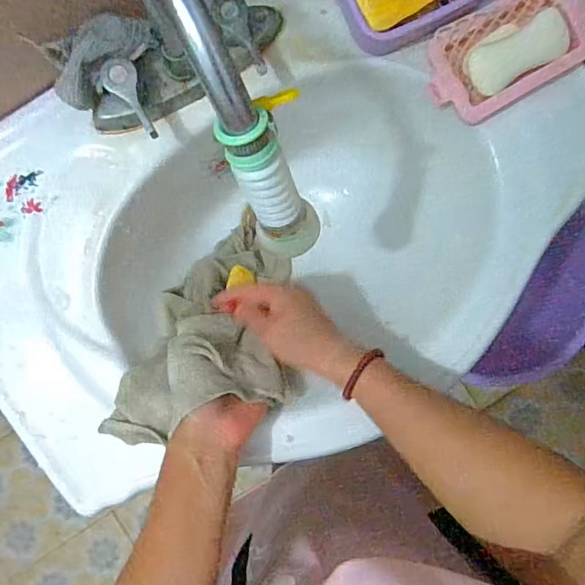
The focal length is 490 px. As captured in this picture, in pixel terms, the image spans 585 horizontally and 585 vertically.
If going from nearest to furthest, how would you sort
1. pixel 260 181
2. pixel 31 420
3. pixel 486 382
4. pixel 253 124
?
pixel 253 124 < pixel 260 181 < pixel 31 420 < pixel 486 382

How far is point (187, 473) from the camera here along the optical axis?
14.24 inches

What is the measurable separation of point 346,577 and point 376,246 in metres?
0.344

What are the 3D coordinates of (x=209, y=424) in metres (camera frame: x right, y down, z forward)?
(-0.064, 0.102, 0.379)

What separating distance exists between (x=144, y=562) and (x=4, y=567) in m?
1.151

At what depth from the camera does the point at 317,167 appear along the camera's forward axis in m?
0.570

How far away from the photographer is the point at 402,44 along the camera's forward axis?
1.375ft

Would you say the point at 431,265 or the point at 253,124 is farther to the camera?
the point at 431,265

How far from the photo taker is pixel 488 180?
0.454m

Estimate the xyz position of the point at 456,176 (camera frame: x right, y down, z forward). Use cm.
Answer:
(16.1, -11.5, 47.9)

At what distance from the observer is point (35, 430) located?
42.9 cm

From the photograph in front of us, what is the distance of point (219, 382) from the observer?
1.333 feet

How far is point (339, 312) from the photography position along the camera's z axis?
0.593 meters

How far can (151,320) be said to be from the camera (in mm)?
497

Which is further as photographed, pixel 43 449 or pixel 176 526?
pixel 43 449

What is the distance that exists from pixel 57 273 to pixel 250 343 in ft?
0.604

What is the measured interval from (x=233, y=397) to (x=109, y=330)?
0.143m

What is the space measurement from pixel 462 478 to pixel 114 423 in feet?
0.940

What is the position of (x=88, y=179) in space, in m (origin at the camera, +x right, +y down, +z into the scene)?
(-0.181, -0.100, 0.434)

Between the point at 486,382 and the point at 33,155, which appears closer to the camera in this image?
the point at 33,155

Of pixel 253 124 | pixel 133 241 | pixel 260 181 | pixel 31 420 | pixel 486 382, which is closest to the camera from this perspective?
pixel 253 124

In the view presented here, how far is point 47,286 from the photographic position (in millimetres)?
437

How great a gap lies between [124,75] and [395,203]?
29.8 centimetres
